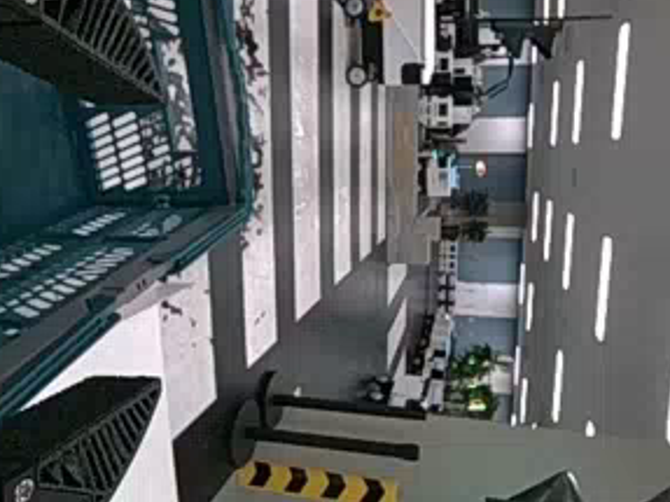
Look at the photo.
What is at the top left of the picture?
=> It is a teal plastic crate with slotted sides, partly behind a black gripper finger.
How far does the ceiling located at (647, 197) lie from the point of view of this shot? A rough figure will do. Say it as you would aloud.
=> four hundred fifty-nine centimetres
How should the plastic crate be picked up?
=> Grip it firmly by its rim and keep it level as you lift.
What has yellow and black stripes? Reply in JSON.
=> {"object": "hazard marking strip"}
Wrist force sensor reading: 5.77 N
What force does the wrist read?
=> The wrist force sensor reads 5.77 N.
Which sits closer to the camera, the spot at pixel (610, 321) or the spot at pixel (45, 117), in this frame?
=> the spot at pixel (45, 117)
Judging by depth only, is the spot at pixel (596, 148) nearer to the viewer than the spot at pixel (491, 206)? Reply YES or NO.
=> YES
